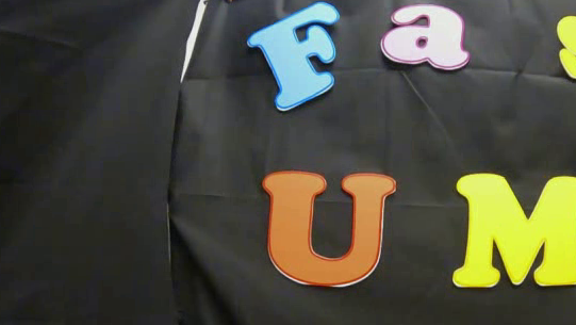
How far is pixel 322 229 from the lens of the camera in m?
0.78

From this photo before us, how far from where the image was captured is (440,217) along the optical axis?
704 millimetres

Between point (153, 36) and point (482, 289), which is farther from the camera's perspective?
point (153, 36)

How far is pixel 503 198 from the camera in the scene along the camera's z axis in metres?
0.67

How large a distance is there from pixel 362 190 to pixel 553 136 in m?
0.51

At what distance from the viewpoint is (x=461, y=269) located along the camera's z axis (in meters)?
0.66

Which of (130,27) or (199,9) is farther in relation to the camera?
(199,9)

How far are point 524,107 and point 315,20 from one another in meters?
0.62

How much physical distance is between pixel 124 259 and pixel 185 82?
57.7cm

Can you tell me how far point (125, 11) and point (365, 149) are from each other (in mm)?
789

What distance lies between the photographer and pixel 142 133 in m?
0.83

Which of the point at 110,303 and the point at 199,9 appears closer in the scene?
the point at 110,303

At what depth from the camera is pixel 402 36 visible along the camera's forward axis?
32.34 inches

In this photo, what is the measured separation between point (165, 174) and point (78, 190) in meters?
0.25

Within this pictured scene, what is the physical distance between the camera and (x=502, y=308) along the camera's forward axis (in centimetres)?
59.4

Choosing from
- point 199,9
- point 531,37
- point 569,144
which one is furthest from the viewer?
point 199,9

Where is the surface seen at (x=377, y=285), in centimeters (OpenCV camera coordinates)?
(19.7, 31.5, 70.5)

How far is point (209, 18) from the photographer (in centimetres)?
102.1

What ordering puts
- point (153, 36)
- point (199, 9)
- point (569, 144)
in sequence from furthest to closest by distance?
point (199, 9), point (153, 36), point (569, 144)

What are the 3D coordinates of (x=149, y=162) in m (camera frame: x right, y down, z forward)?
(-0.364, -0.010, 0.841)

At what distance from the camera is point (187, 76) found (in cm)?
97.0

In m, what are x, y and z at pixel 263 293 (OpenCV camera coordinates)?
(-0.070, 0.355, 0.769)

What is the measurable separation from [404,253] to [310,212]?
0.806 ft
